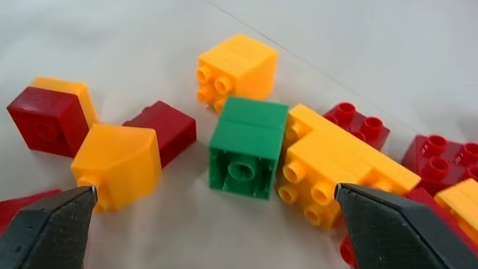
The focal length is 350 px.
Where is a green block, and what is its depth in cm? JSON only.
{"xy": [246, 141], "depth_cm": 15.4}
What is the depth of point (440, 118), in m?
0.205
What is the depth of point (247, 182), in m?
0.163
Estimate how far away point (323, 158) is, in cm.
14.6
